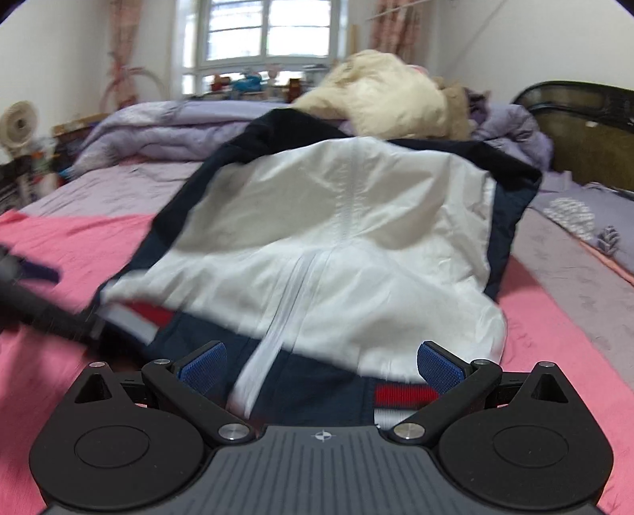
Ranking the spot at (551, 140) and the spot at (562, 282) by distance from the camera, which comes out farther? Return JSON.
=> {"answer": "spot at (551, 140)"}
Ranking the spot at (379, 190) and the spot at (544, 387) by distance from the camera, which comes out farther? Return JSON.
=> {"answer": "spot at (379, 190)"}
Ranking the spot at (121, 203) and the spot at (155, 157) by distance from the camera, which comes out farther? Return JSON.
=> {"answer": "spot at (155, 157)"}
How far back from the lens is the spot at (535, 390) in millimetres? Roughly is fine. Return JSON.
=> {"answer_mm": 61}
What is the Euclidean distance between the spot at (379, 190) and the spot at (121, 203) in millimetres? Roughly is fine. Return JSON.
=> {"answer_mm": 557}
